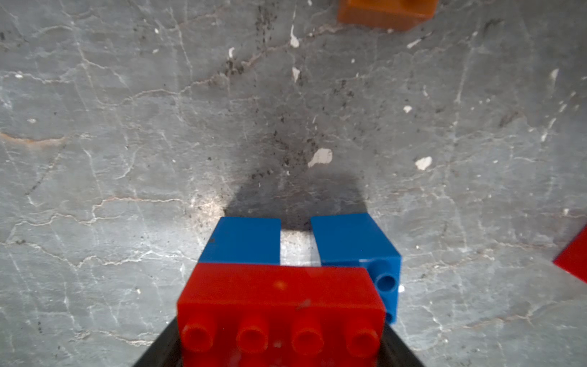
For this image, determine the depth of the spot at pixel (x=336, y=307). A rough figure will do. 8 cm
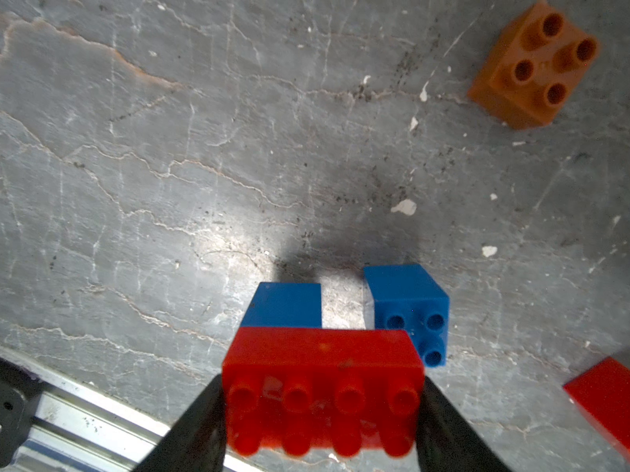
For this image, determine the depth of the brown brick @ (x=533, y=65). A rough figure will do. 10 cm
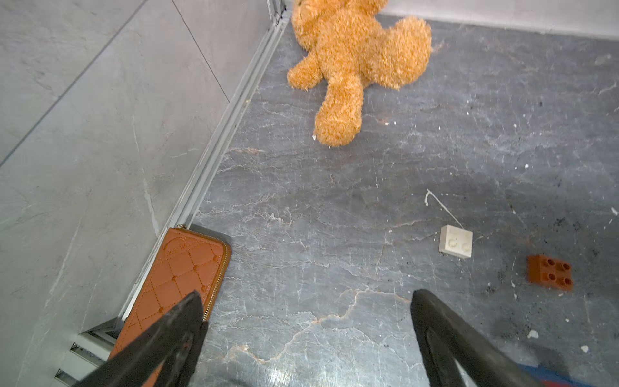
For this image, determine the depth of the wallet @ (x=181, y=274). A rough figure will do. 29 cm
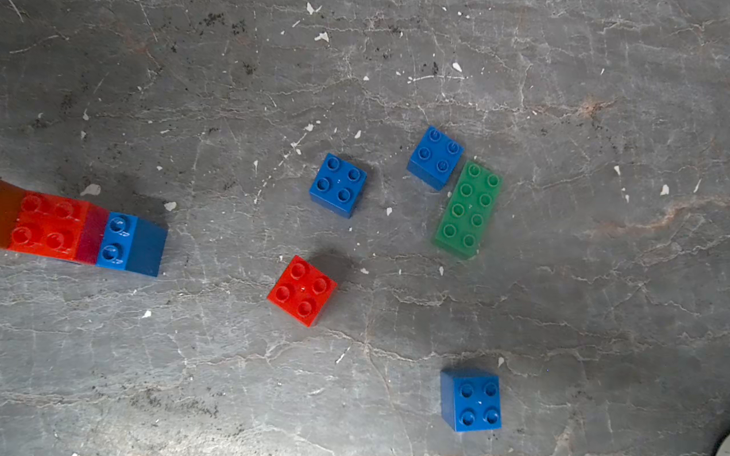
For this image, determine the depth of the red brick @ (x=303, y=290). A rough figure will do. 25 cm
